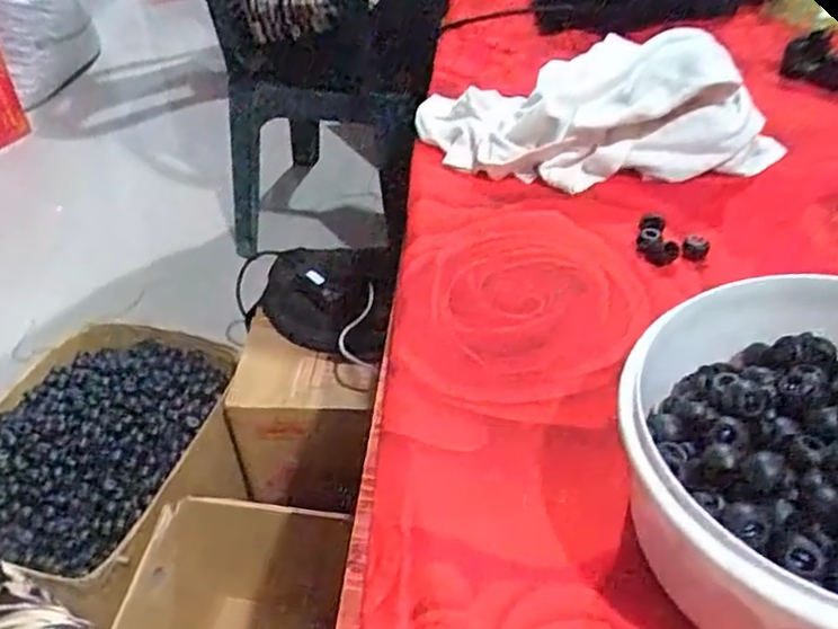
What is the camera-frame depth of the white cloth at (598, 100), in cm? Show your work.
Edges: (416, 133), (753, 98)
Physical size across the line of sight ≈ 24.3 cm
Apparent size = sqrt((753 - 416)^2 + (133 - 98)^2) = 339 px
Focal length ≈ 730 px
Depth = focal length * physical size / apparent size = 730 * 24.3 / 339 = 52.3 cm
